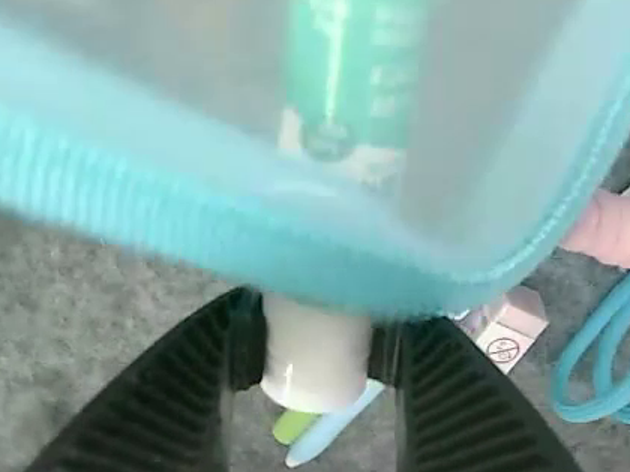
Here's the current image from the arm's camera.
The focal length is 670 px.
The depth of pixel column 236, row 267 is 101 millimeters.
Relative to the camera, the glue stick located at column 312, row 367 sits at a depth of 122 millimeters.
The range from the camera to pixel column 405, row 412 is 99 millimeters.
Checking pixel column 554, row 277 against pixel column 348, row 430, the one with less depth is pixel column 554, row 277.
